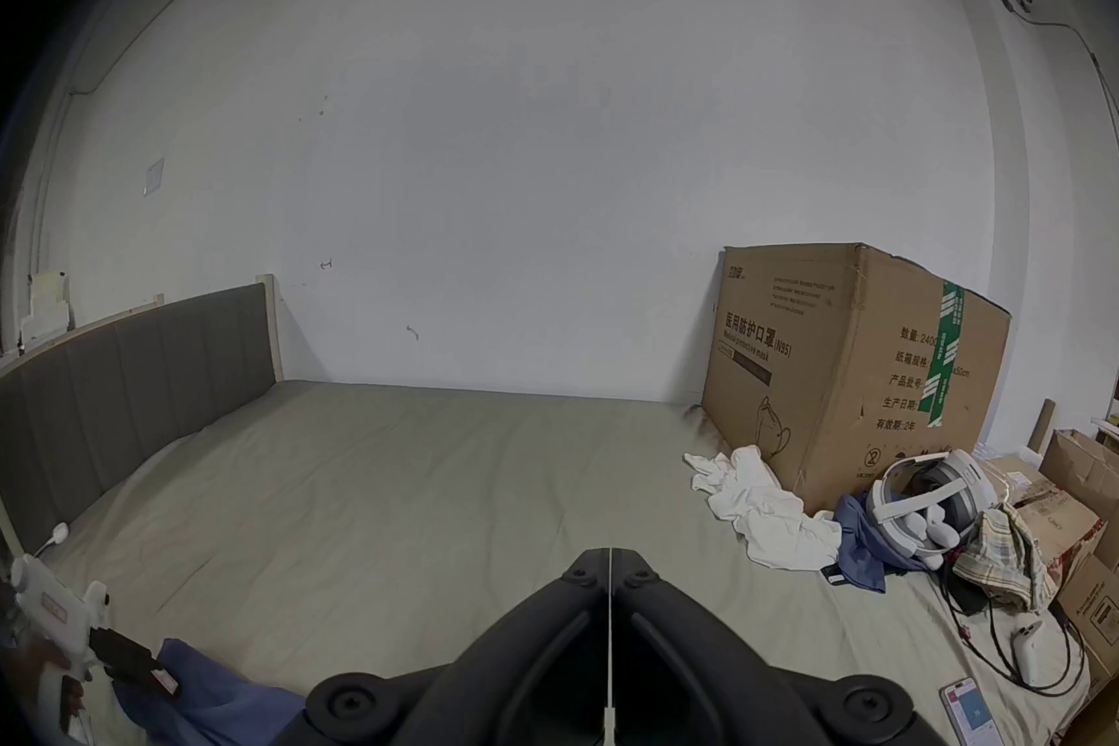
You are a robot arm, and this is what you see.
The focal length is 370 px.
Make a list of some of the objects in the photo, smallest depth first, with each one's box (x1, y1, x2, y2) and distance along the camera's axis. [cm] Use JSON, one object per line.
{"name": "blue cloth", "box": [834, 494, 927, 593], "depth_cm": 48.2}
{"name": "large cardboard box", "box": [703, 244, 1009, 513], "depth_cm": 50.6}
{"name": "white cloth", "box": [684, 446, 841, 571], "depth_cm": 52.4}

